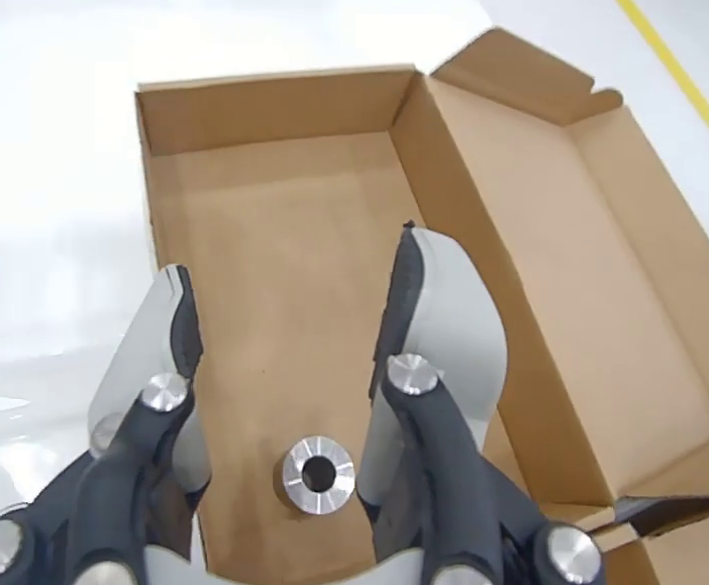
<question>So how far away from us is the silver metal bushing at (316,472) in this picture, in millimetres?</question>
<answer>~252 millimetres</answer>
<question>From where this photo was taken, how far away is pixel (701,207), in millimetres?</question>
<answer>~1370 millimetres</answer>
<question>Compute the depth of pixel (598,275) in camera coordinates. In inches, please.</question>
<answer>~14.7 inches</answer>
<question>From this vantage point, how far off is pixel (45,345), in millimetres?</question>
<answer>~291 millimetres</answer>
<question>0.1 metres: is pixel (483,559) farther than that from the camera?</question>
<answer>No</answer>
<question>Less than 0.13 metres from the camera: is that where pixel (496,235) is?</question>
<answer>No</answer>
